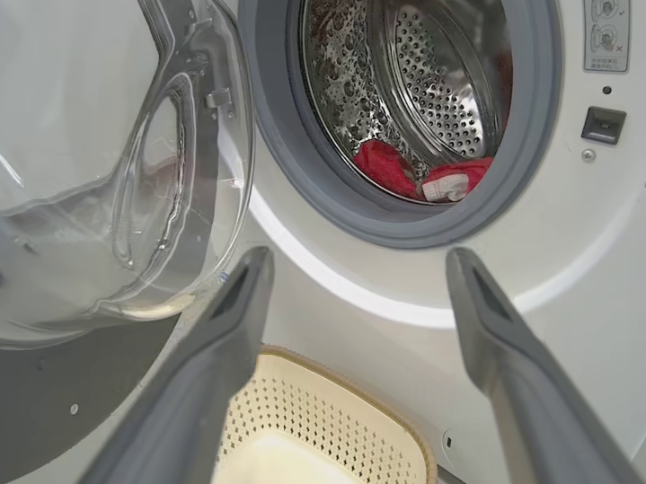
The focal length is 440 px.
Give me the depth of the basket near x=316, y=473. Roughly 21.1 inches
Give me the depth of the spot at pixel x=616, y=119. Roughly 9.8 inches
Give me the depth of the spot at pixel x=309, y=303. Roughly 21.1 inches
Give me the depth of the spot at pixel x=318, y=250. Roughly 20.0 inches
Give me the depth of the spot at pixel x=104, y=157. Roughly 9.7 inches
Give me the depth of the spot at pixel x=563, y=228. Roughly 11.8 inches
